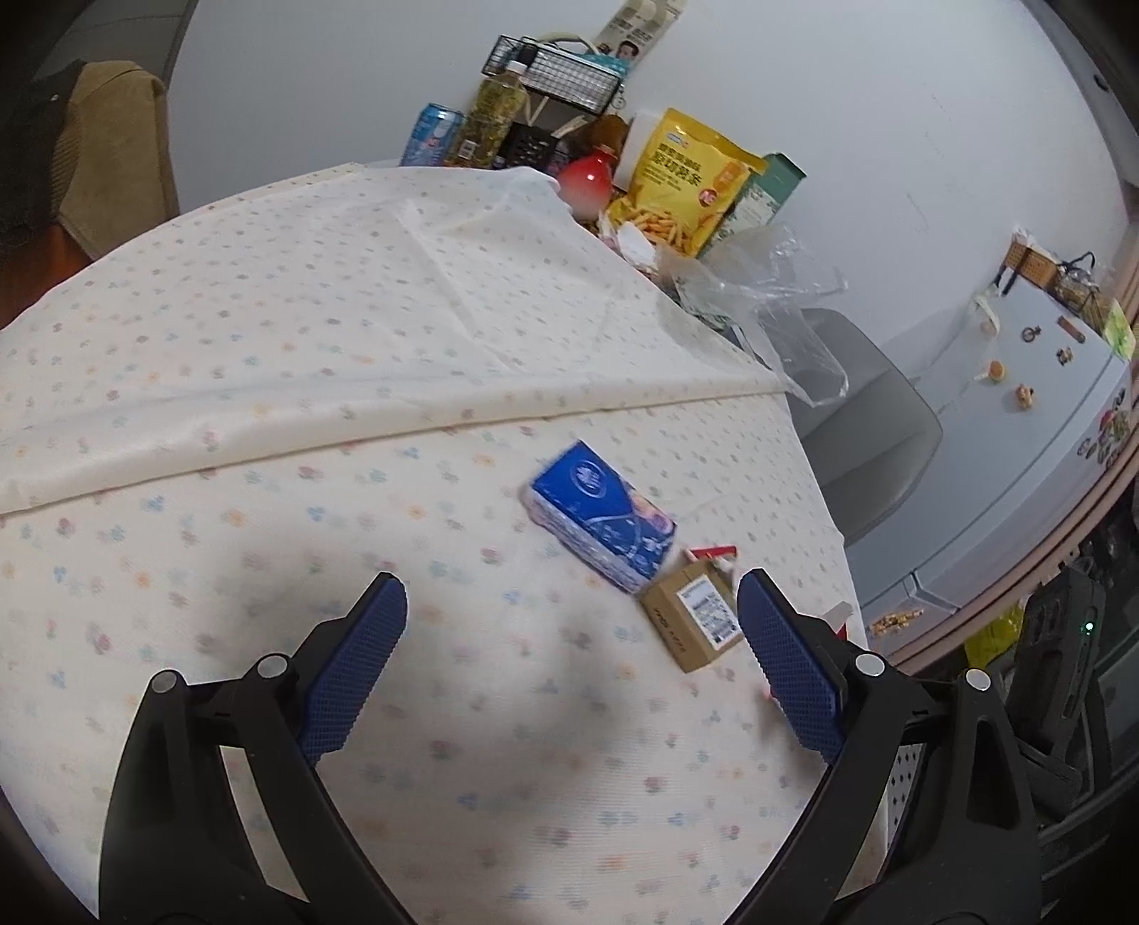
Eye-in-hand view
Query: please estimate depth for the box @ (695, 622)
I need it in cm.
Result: Its depth is about 18.6 cm.
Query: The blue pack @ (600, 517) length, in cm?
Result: Roughly 7.4 cm.
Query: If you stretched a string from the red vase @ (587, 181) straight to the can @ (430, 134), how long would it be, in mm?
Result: Around 276 mm.
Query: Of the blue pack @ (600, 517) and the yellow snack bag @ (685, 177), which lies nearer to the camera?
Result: The blue pack is the nearer one.
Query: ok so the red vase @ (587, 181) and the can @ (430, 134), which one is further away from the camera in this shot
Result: The red vase sits farther back.
